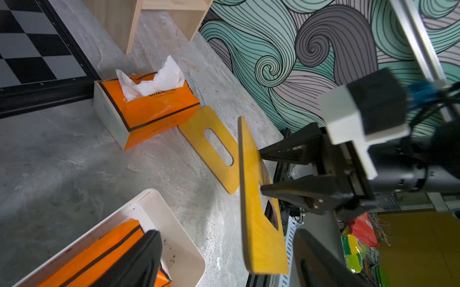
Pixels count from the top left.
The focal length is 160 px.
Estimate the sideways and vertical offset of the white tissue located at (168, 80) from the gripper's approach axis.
To line the gripper up with the white tissue located at (168, 80) in its own frame, it should move 0.100 meters to the left and 0.058 meters up.
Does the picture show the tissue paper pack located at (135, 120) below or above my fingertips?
In the picture, the tissue paper pack located at (135, 120) is above the fingertips.
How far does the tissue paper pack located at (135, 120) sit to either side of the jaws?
In the left-right direction, the tissue paper pack located at (135, 120) is displaced from the claw by 0.137 meters to the left.
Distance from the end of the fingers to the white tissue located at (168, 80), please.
The white tissue located at (168, 80) lies roughly 0.260 meters from the fingertips.
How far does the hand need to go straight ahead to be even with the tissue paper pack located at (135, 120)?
The axial distance from the jaws to the tissue paper pack located at (135, 120) is 0.169 meters.
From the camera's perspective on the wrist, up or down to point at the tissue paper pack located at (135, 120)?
To face the tissue paper pack located at (135, 120) head-on, the arm should shift in its camera frame up.
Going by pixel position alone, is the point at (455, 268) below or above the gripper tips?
In the photo, the point at (455, 268) is below the gripper tips.
